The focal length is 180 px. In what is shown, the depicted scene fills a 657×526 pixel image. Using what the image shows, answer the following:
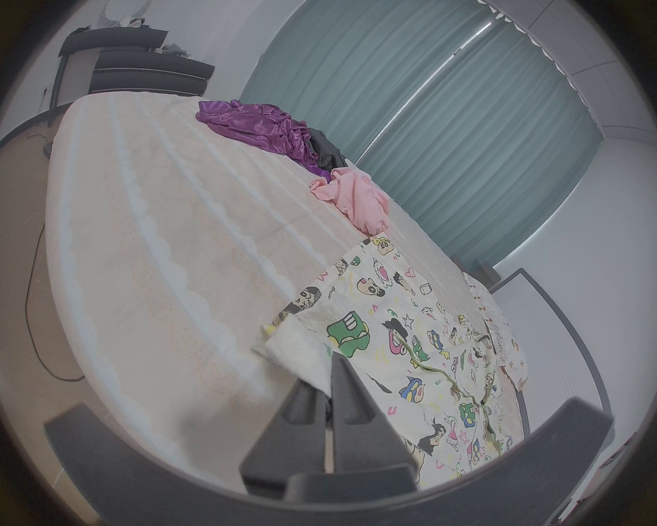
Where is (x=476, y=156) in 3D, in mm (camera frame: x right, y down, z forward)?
(1242, -889, 1056)

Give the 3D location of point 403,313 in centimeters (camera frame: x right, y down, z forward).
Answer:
(12.3, 8.1, 26.6)

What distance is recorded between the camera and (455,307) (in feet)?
1.646

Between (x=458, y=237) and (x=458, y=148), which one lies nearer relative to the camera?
(x=458, y=148)

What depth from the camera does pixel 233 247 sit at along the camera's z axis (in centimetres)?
15.7

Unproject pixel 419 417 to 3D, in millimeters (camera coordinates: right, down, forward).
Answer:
(85, 142, 119)

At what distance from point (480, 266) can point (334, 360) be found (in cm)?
196.2

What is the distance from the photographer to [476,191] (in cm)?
118.3

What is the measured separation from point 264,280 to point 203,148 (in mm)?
271

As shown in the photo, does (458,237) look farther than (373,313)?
Yes

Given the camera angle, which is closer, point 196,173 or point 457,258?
point 196,173

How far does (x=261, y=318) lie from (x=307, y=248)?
120 millimetres

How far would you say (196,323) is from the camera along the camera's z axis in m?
0.099

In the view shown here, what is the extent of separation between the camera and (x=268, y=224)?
0.694 feet

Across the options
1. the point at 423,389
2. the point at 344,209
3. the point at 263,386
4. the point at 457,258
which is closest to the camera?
the point at 263,386

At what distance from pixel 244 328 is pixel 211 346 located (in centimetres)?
2.7

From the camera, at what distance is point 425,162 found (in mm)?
1251

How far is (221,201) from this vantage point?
0.186 meters

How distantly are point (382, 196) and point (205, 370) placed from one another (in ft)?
1.563

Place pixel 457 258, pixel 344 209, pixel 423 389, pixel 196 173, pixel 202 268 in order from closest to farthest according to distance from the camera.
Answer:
pixel 202 268 → pixel 423 389 → pixel 196 173 → pixel 344 209 → pixel 457 258

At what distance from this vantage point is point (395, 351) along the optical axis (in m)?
0.179

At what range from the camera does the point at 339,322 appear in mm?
143

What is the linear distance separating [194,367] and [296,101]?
81.92 inches
